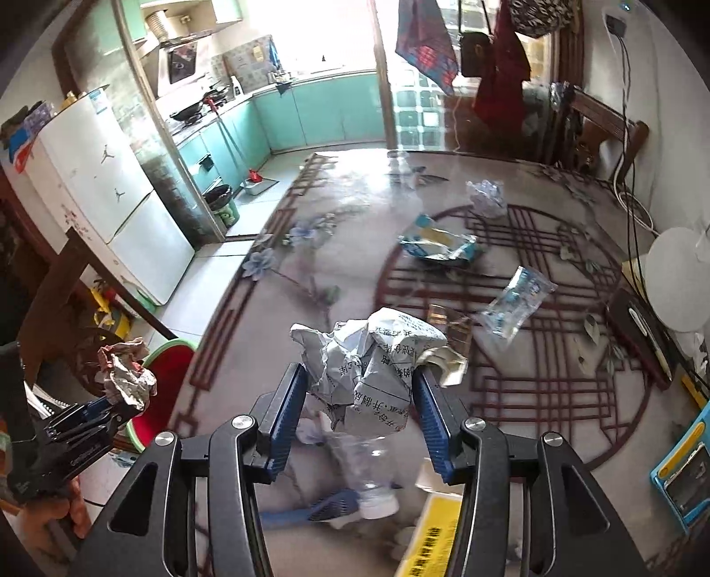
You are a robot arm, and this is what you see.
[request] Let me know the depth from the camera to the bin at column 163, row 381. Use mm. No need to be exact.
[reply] About 476 mm from the camera.
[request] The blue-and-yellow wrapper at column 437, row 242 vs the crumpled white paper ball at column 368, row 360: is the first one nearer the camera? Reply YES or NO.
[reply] NO.
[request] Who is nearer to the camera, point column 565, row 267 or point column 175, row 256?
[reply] Point column 565, row 267 is in front.
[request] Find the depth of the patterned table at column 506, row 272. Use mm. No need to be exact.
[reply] It's roughly 330 mm from the lens.
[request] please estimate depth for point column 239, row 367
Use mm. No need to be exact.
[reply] Approximately 311 mm.
